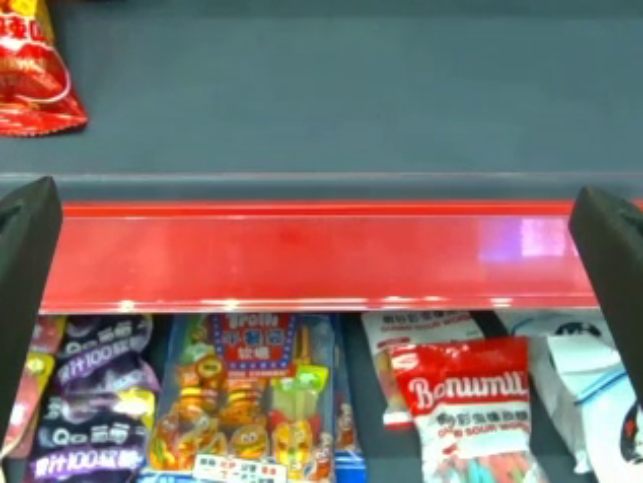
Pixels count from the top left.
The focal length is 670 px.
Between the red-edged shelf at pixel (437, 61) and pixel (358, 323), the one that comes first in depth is the red-edged shelf at pixel (437, 61).
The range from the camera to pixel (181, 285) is 24.7 cm.
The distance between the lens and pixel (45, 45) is 25.1 cm.
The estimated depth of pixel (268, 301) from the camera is 25.3 cm.
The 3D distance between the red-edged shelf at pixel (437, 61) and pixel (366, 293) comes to 12.0 cm.
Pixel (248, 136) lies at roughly 26.0 cm from the camera.
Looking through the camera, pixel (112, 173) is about 23.7 cm away.
